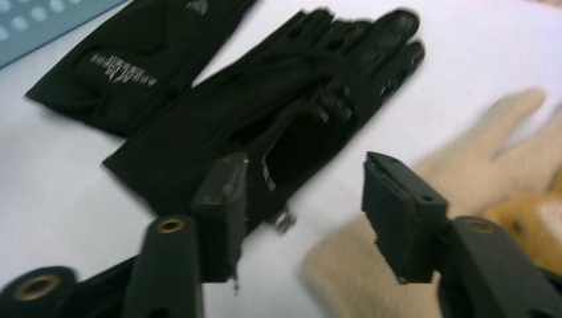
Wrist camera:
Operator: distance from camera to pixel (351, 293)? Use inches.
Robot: About 4 in.
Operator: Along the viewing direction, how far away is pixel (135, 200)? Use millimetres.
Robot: About 161 mm.
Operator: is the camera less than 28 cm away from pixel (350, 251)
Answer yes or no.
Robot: Yes.
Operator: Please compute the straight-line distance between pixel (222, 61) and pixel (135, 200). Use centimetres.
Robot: About 12 cm.
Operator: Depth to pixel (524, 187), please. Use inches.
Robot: About 5 in.
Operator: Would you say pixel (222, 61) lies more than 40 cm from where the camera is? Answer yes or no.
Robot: No.
